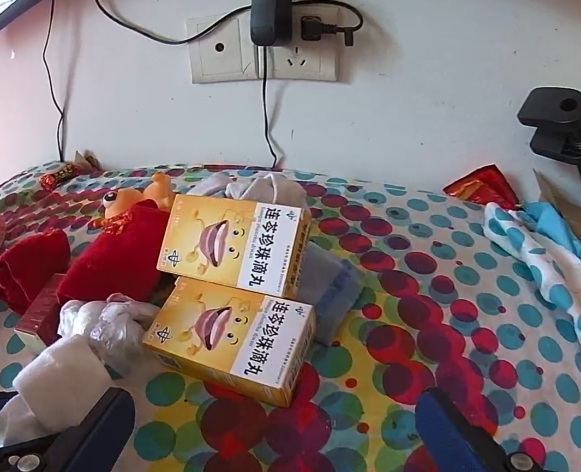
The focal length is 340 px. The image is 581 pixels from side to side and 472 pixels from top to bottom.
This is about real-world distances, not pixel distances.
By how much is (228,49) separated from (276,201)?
0.20 metres

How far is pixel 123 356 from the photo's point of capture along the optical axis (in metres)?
0.16

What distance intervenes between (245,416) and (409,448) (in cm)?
8.8

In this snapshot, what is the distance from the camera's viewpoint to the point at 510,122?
0.29 meters

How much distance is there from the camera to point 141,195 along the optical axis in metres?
0.29

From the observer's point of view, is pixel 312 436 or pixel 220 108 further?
pixel 220 108

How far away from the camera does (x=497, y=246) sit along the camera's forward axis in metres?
0.28

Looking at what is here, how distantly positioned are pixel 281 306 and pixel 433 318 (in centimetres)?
11.2

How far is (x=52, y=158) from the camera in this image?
0.48 metres

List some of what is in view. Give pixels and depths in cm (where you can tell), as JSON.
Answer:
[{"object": "black clamp", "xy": [561, 126]}, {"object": "blue-dotted cloth", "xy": [544, 256], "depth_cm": 22.3}]

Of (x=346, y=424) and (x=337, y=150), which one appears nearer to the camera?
(x=346, y=424)

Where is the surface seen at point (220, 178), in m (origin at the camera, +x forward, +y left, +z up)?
(0.288, 0.061, 0.051)

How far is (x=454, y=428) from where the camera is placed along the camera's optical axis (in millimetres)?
73

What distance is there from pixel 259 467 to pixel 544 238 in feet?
1.04

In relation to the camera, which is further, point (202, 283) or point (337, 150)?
point (337, 150)

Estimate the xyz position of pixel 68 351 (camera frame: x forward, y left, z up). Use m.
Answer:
(0.140, 0.116, -0.056)

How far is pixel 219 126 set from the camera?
1.293ft

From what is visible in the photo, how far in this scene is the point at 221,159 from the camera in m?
0.42
